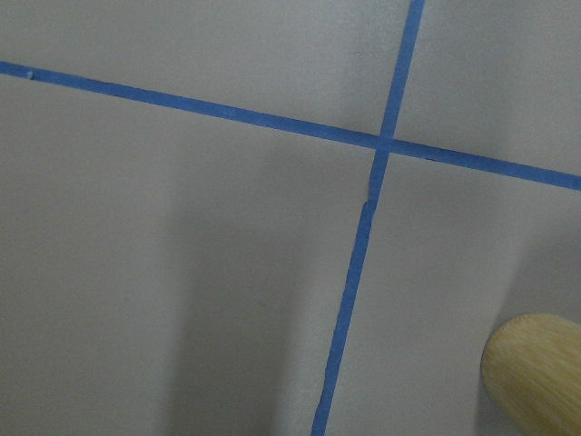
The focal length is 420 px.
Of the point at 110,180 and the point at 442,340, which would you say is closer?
the point at 442,340

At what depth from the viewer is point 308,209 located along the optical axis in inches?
12.58

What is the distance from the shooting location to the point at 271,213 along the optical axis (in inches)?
12.70

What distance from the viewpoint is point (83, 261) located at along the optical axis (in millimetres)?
339

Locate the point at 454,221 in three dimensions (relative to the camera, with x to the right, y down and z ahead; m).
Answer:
(0.120, 0.003, 0.309)

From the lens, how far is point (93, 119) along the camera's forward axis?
336 mm

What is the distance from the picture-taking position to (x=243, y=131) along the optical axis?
323 mm

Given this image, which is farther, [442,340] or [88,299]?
[88,299]

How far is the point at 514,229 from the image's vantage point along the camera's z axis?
0.304m

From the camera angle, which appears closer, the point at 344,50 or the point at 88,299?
the point at 344,50

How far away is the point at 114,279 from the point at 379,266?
0.209 meters

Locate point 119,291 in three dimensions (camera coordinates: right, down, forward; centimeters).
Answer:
(-13.8, 6.0, 33.6)

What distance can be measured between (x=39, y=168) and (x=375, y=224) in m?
0.273

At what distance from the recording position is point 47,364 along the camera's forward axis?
1.128 ft

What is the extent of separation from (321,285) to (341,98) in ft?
0.466

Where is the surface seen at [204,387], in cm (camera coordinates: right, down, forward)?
(-6.8, 13.4, 33.1)

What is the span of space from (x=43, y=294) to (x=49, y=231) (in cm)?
5.3

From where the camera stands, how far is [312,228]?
12.58 inches

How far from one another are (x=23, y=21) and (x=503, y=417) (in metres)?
0.486

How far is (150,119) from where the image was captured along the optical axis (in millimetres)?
331

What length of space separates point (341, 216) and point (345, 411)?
148 millimetres
